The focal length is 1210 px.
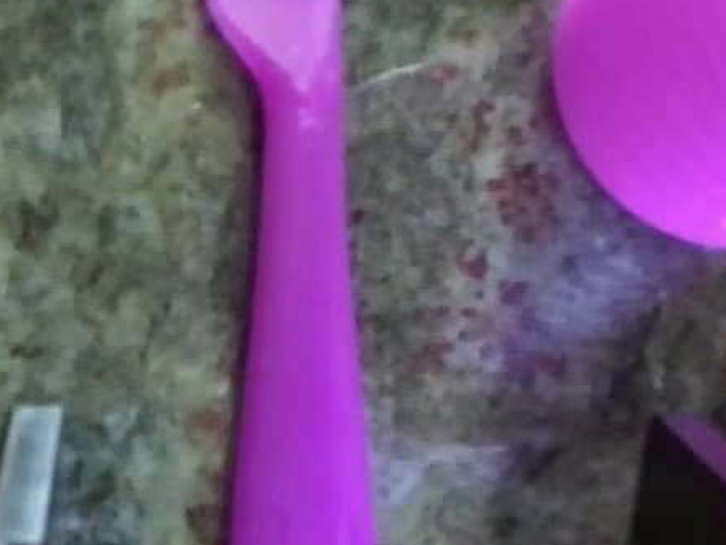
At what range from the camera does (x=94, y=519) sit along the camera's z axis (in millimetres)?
168

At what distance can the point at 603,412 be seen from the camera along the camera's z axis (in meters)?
0.203

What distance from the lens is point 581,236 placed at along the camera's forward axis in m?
0.209

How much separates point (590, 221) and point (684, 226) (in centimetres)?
1.4

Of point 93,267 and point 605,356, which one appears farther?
point 605,356

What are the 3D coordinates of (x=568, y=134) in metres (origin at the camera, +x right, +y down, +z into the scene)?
(0.033, -0.023, 0.214)

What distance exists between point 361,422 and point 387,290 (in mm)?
22

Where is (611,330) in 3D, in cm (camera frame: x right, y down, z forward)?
(3.9, 1.0, 20.7)

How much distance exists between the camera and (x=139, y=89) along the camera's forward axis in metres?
0.187

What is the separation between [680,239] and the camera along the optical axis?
8.51 inches

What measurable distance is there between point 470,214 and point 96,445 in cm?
7.2

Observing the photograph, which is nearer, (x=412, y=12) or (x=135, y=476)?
(x=135, y=476)

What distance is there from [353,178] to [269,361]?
1.35 inches

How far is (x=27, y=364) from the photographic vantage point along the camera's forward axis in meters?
0.170

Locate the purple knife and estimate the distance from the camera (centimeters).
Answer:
(302, 400), 18.1 centimeters

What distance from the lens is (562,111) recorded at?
0.209 m

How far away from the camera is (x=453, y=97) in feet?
0.679
